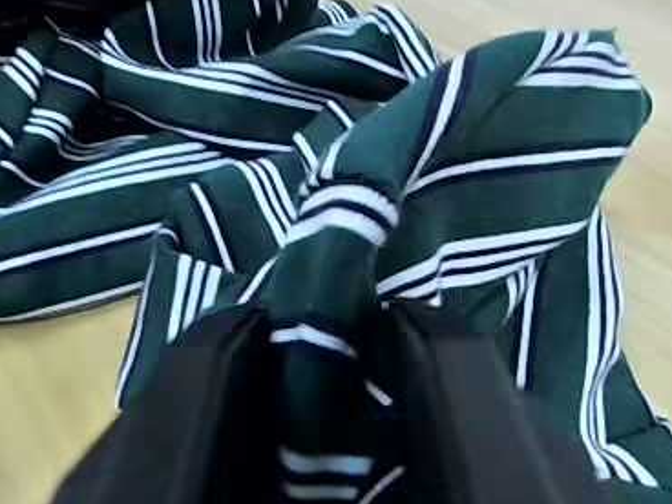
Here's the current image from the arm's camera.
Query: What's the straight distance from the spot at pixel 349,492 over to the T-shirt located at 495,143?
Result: approx 2.9 in
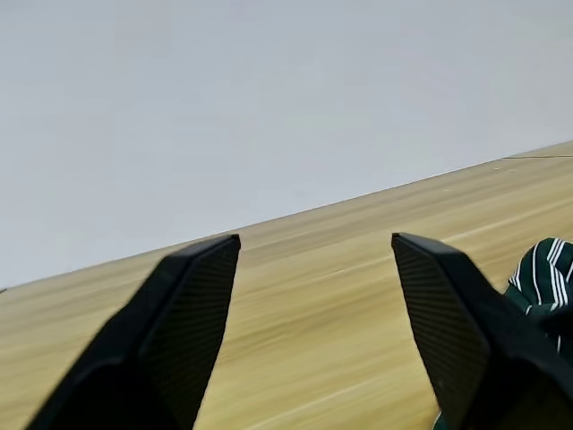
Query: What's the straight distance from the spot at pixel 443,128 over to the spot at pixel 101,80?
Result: approx 26.9 in
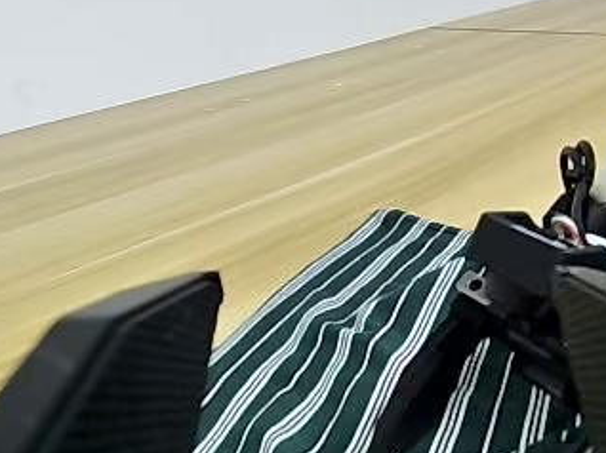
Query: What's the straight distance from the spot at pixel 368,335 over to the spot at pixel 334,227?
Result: approx 5.0 in
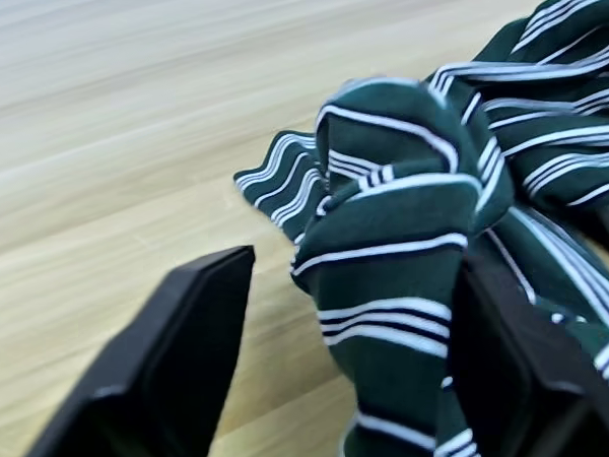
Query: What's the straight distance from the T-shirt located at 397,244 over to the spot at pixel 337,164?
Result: approx 1.4 in
